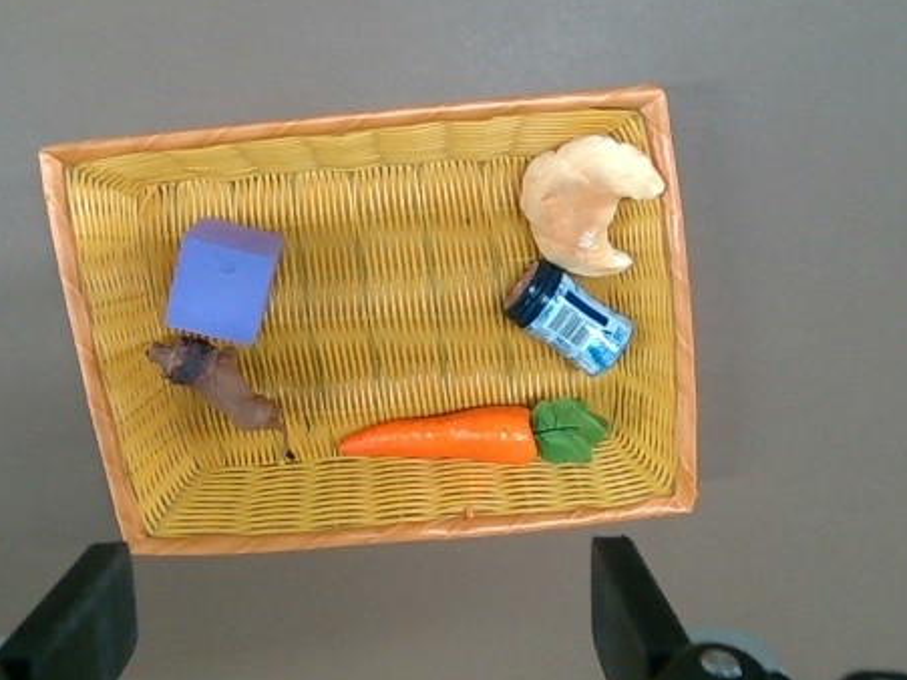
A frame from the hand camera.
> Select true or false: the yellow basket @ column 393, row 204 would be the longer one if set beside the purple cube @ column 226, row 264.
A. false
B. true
B.
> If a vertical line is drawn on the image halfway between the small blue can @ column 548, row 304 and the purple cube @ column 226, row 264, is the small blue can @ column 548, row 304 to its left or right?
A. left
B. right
B.
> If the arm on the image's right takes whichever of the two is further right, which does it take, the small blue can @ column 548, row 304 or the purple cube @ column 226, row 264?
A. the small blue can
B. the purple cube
A.
